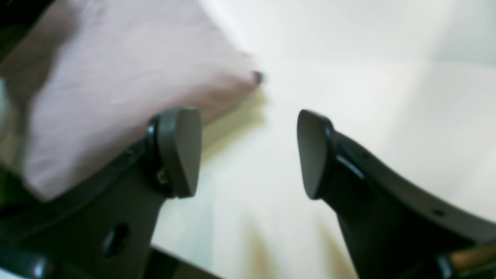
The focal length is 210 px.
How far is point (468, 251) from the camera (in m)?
0.040
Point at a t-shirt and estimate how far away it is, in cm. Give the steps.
Position in the image: (116, 96)
Edges: (24, 115), (210, 20)
Span in pixels = √((210 − 24)² + (115 − 20)²) = 209 px
Physical span ≈ 20.3 cm
Depth = focal length × physical span ÷ span in pixels = 210 × 20.3 ÷ 209 = 20.4 cm
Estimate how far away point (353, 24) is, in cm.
22.2
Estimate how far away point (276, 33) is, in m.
0.218
